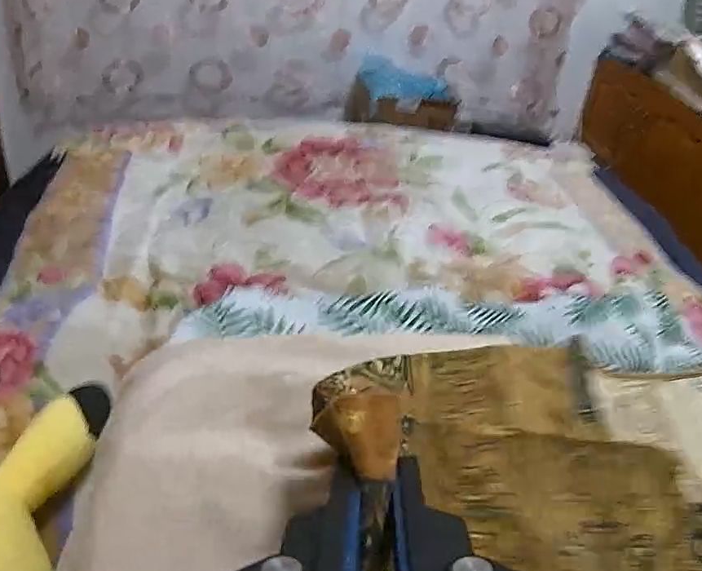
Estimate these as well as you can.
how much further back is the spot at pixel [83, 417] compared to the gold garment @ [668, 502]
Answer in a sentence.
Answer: The depth of the spot at pixel [83, 417] minus the depth of the gold garment @ [668, 502] comes out to 22.2 cm.
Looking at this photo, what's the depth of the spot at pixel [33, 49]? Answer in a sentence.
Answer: In camera coordinates, the spot at pixel [33, 49] has a depth of 141.0 cm.
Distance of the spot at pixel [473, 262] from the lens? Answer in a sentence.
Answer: The range from the camera to the spot at pixel [473, 262] is 83.6 cm.
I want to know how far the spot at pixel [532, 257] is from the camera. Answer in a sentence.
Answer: From the viewpoint of this photo, the spot at pixel [532, 257] is 87.8 cm away.
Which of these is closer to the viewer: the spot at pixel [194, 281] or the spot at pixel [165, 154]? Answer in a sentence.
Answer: In the depth comparison of the spot at pixel [194, 281] and the spot at pixel [165, 154], the closer one is the spot at pixel [194, 281].
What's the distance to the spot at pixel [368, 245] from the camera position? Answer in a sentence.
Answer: In camera coordinates, the spot at pixel [368, 245] has a depth of 82.7 cm.
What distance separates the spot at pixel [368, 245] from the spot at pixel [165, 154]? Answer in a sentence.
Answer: The estimated distance from the spot at pixel [165, 154] to the spot at pixel [368, 245] is 50.5 cm.
